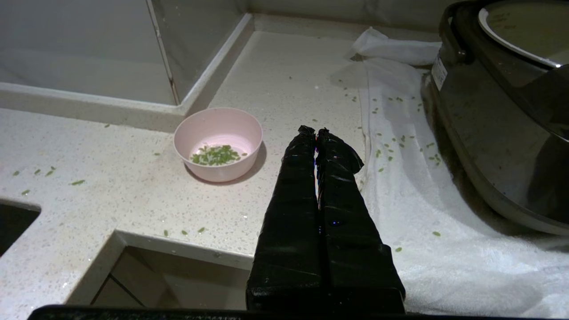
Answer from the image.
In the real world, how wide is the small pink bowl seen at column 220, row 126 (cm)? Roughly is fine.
12 cm wide.
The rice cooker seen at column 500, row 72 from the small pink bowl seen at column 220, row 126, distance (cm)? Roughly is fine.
It's about 36 cm.
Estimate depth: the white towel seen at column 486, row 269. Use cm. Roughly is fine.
32 cm or so.
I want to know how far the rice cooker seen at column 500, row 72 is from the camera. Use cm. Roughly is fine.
30 cm, roughly.
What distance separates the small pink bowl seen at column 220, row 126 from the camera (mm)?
The depth is 442 mm.
